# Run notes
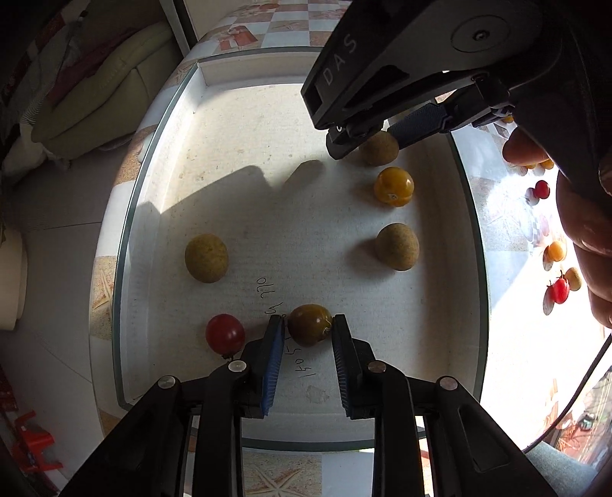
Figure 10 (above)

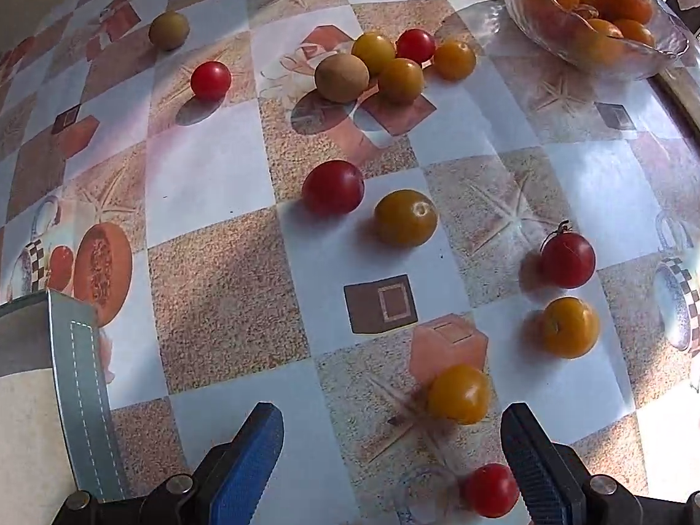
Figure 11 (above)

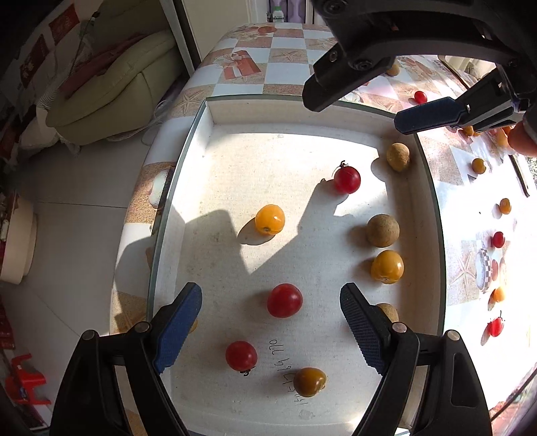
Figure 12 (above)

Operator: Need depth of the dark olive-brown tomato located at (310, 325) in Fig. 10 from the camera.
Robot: 114 mm
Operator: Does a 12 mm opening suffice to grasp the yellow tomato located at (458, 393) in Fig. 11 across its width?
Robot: no
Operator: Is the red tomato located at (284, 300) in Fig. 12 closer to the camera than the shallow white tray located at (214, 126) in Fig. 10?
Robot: yes
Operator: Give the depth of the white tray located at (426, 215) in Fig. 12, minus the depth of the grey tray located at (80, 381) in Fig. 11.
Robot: 27 mm
